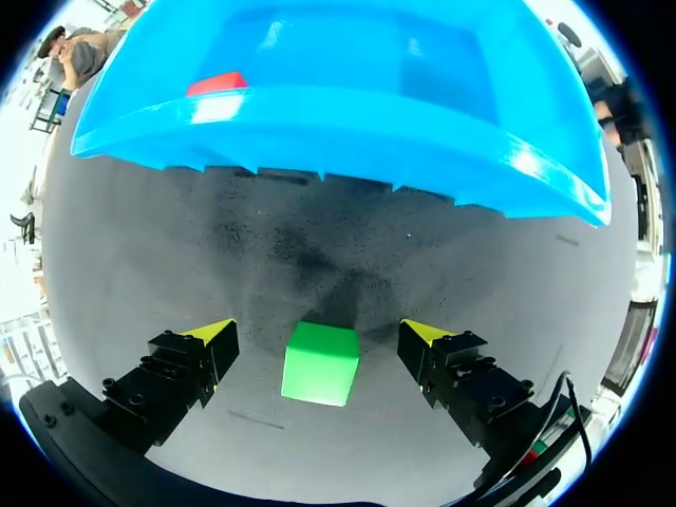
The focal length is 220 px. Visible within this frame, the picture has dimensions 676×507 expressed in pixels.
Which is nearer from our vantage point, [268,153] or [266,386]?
[268,153]

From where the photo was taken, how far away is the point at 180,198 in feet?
0.368

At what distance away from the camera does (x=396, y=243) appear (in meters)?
0.104

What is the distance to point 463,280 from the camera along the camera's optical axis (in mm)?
102

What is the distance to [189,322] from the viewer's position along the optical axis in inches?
4.59

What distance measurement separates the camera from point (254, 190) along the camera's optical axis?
0.354 feet

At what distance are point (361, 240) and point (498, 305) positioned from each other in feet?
0.306

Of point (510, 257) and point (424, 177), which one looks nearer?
point (424, 177)

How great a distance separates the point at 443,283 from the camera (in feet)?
0.337

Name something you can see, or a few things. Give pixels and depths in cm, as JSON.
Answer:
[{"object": "red cube", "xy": [216, 81], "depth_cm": 7.2}, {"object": "blue box", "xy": [317, 126], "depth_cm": 4.0}]

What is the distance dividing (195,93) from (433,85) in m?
0.126

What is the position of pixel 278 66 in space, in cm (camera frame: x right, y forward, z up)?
(-2.8, 9.9, 10.8)

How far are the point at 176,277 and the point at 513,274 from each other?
206mm

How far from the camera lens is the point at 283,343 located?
4.42 inches

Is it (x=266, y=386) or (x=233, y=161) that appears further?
(x=266, y=386)

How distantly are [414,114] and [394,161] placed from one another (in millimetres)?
26

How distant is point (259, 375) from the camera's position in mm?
114

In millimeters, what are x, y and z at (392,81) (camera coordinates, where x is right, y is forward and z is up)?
(37, 95, 91)
